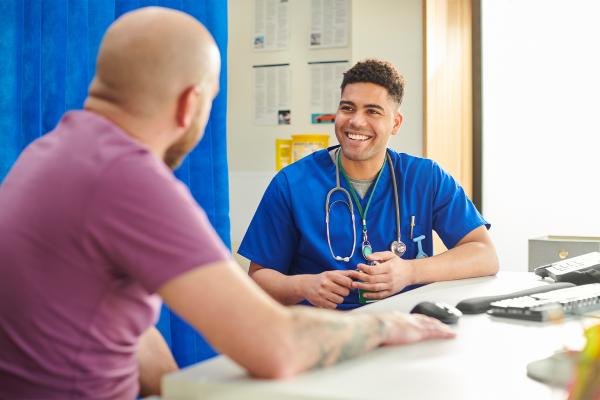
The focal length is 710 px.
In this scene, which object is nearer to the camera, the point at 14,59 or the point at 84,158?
the point at 84,158

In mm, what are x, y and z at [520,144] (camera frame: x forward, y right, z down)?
(3846, 1199, -302)

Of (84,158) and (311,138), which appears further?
(311,138)

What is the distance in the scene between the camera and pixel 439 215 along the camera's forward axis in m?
2.09

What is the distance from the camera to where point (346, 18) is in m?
3.65

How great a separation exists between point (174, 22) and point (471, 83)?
3.26m

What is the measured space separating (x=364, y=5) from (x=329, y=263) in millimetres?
1815

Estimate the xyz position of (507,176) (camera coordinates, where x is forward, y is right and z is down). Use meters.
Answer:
(3.87, 1.13, -0.13)

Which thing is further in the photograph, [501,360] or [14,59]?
[14,59]

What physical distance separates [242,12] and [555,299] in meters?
2.89

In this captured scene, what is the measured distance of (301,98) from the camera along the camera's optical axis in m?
3.75

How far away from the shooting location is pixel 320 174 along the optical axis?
2.10 metres

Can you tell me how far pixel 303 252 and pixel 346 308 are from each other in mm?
221

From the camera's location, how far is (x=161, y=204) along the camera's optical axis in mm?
796

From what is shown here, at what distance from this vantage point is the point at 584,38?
3.73 meters

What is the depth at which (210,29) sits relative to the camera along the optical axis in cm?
225

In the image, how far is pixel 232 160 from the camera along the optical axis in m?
3.88

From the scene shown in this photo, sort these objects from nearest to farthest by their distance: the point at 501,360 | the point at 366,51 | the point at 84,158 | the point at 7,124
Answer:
the point at 84,158
the point at 501,360
the point at 7,124
the point at 366,51

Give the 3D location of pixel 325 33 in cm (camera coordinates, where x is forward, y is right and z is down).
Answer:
(368, 13, -87)

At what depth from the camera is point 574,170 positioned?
3.75m

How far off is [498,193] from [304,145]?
1.11 meters

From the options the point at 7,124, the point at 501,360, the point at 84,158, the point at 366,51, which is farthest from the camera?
the point at 366,51

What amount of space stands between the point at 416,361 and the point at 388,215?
1.10m
